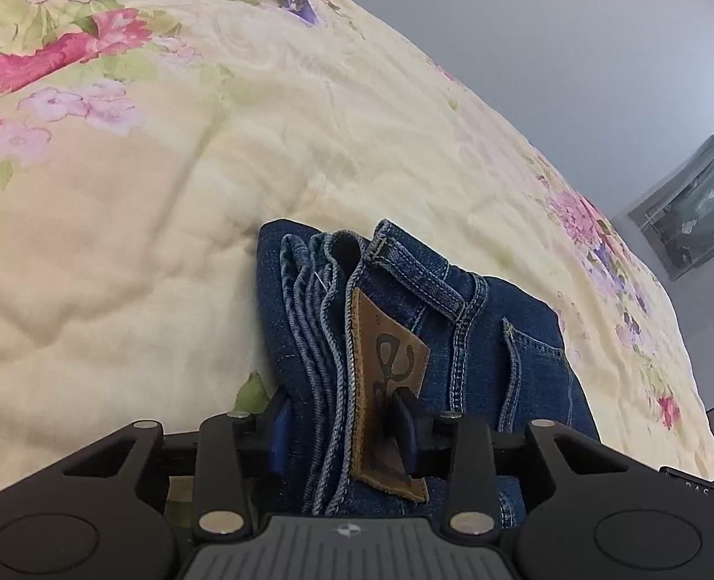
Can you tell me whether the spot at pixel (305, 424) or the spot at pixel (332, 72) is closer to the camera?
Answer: spot at pixel (305, 424)
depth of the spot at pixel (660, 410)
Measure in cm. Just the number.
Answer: 49.5
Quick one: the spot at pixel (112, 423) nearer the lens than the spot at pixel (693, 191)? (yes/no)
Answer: yes
